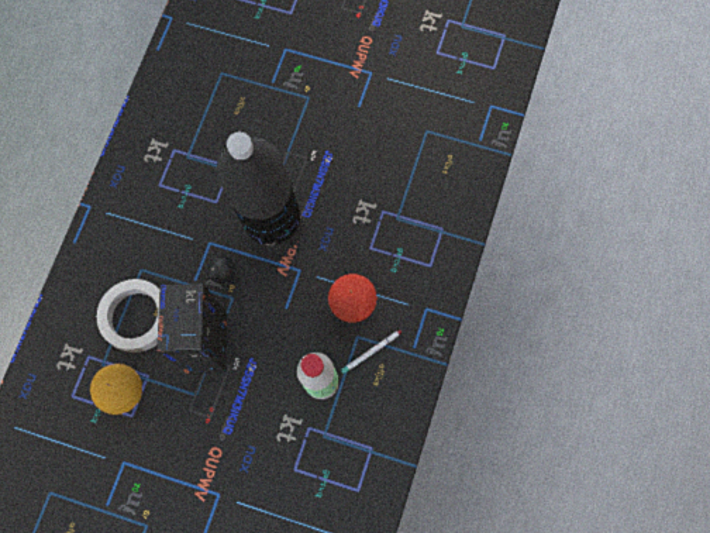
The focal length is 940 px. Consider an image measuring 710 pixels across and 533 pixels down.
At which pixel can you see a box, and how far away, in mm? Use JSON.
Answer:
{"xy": [192, 327], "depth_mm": 1248}

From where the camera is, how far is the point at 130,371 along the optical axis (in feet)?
4.448

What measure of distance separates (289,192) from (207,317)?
0.673ft

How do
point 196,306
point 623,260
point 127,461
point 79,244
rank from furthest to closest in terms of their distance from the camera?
point 623,260
point 79,244
point 127,461
point 196,306

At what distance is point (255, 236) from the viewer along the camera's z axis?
4.521ft

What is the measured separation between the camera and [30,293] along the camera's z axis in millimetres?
2194

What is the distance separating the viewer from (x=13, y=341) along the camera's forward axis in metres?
2.163

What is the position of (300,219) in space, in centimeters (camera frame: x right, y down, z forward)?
(-8.2, -7.1, 142.0)

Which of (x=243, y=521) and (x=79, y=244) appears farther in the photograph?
(x=79, y=244)

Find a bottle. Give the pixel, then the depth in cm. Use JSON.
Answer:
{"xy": [259, 192], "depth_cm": 121.8}

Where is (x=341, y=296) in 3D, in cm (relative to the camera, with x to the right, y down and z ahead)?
(-1.9, 4.4, 135.3)

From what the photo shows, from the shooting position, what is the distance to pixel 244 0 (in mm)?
1578

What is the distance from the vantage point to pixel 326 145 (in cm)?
149.3

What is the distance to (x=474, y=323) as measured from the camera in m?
2.107

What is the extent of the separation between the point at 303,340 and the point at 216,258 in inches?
7.04

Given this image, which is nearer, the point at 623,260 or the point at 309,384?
the point at 309,384

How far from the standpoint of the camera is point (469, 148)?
147.6 centimetres

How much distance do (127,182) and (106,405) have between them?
0.365m

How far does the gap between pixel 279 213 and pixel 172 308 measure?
195 millimetres
